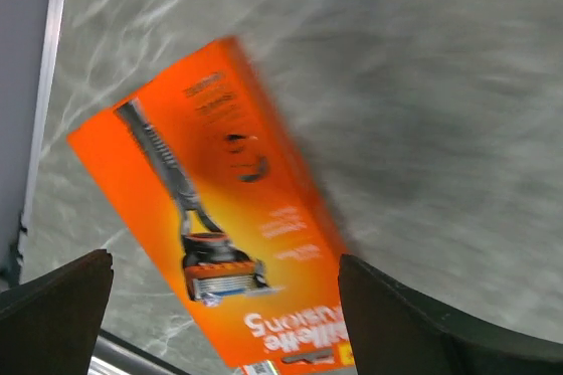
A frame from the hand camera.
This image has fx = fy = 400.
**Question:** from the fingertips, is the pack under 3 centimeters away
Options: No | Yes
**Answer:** No

